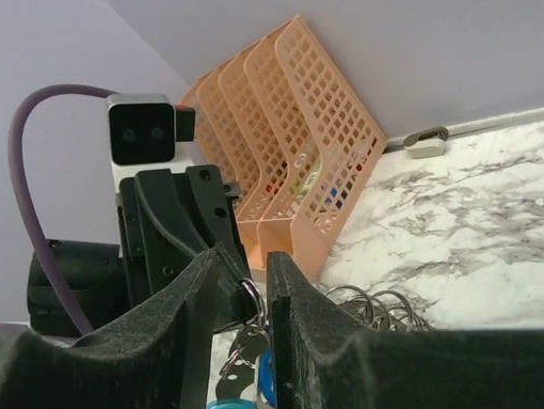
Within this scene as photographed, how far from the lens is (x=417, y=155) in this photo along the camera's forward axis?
668 mm

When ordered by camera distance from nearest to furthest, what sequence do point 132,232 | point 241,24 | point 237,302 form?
point 237,302 < point 132,232 < point 241,24

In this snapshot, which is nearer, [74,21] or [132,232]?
[132,232]

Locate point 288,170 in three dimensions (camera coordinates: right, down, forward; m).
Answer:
(0.028, -0.059, 0.727)

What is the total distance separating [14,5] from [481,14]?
752 millimetres

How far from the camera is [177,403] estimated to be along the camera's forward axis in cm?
7.2

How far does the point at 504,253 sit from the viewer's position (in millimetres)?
455

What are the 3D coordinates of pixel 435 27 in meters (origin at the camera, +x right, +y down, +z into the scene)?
(0.222, -0.240, 0.571)

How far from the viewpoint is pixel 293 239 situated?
1.992 ft

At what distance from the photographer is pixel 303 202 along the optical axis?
2.069 ft

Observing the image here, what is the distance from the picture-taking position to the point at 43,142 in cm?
73.3

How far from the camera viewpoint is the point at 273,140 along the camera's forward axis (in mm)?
796

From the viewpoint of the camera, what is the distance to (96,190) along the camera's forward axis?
30.83 inches

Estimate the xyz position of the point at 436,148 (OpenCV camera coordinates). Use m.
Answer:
(0.247, -0.083, 0.636)

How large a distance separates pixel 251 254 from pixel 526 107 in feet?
1.58

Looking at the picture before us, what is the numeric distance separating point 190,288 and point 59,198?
735 mm

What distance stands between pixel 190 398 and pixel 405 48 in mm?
634

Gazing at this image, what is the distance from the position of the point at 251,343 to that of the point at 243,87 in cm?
65.4

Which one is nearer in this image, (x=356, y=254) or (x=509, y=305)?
(x=509, y=305)

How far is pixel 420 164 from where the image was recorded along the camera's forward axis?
0.66m

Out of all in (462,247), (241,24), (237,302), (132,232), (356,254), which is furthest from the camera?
(241,24)

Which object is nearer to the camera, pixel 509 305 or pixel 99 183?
pixel 509 305
